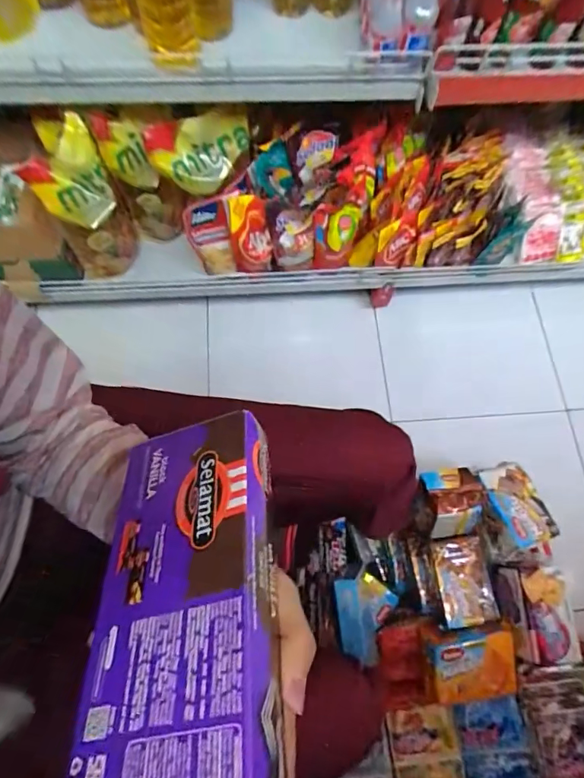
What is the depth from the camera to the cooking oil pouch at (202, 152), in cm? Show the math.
Edges: (145, 147), (249, 147)
Physical size parallel to the image plane ~ 18.1 cm
Size in the image = 249 - 145 = 104 px
Focal length ~ 450 px
Distance = focal length * physical size / size in the image = 450 * 18.1 / 104 = 78.3 cm
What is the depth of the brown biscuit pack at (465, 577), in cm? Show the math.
Edges: (452, 538), (473, 627)
Physical size parallel to the image plane ~ 13.5 cm
Size in the image = sqrt((473 - 452)**2 + (627 - 538)**2) = 91 px
Distance = focal length * physical size / size in the image = 450 * 13.5 / 91 = 66.8 cm
